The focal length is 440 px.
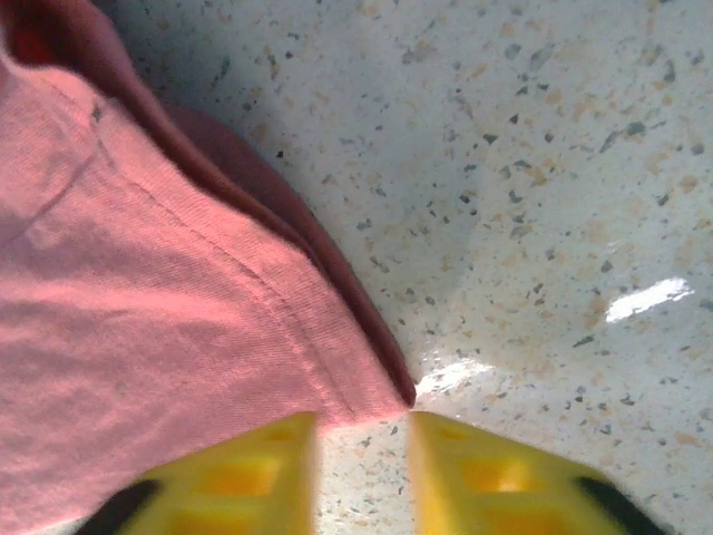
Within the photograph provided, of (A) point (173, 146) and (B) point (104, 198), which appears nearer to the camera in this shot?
(A) point (173, 146)

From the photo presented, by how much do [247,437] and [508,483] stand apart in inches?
1.80

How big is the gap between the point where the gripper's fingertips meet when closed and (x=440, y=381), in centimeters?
2.9

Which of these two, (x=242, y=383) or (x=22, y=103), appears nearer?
(x=22, y=103)

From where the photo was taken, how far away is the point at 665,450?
100mm

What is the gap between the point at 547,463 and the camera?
6.7cm

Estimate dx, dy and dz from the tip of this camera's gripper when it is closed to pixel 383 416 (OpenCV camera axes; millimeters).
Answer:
(6, 5, 26)

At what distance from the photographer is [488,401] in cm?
11.0

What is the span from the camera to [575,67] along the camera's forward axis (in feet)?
0.270

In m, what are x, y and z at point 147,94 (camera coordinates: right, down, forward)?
(-0.041, -0.035, 0.085)

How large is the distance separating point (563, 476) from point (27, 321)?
0.172 m

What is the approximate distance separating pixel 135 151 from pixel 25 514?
205mm

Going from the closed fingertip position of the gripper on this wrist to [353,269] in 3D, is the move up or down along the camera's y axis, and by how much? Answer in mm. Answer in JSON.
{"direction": "up", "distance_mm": 35}

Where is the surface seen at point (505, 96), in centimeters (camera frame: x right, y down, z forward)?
(3.0, -3.5, 8.8)

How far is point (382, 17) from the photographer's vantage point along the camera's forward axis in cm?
9.0

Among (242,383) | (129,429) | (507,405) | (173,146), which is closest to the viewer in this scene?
(173,146)

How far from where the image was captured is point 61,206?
0.119 metres

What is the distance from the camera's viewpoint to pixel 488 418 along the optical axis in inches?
4.40

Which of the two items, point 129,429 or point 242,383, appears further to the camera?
point 129,429

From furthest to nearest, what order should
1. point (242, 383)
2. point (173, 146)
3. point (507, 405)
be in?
1. point (242, 383)
2. point (507, 405)
3. point (173, 146)

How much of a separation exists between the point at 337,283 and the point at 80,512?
16.7 cm

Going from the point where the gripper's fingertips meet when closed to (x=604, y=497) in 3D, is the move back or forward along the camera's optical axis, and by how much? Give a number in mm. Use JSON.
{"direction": "back", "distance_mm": 35}

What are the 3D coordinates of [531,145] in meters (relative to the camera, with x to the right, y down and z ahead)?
(0.036, -0.026, 0.089)

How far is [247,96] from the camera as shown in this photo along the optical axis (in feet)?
0.341

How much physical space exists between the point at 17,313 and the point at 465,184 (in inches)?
6.19

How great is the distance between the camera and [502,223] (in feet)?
0.314
